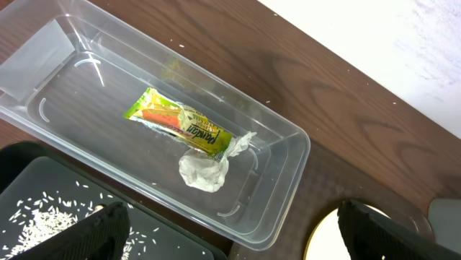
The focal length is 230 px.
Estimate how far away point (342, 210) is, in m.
0.088
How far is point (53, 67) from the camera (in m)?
0.287
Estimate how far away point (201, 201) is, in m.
0.304
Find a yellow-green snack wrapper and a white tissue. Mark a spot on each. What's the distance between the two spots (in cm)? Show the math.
Yellow-green snack wrapper: pixel (168, 116), depth ≈ 30.1 cm
White tissue: pixel (204, 172), depth ≈ 28.5 cm
Offset in the image plane ≈ 8.3 cm
Depth offset = 30.1 - 28.5 = 1.6 cm
Total distance = √(offset in the image plane² + depth offset²) = √(8.3² + 1.6²) = 8.5 cm
